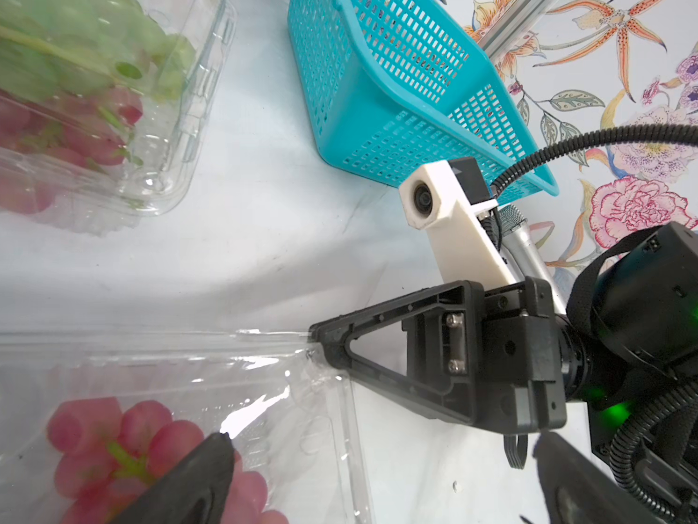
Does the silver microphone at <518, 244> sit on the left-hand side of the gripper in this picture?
Nope
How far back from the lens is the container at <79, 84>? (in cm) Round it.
About 13 centimetres
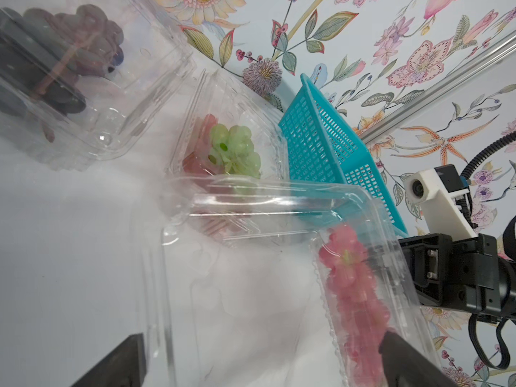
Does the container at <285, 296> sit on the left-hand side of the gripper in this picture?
Nope
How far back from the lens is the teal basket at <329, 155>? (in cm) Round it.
About 35 centimetres
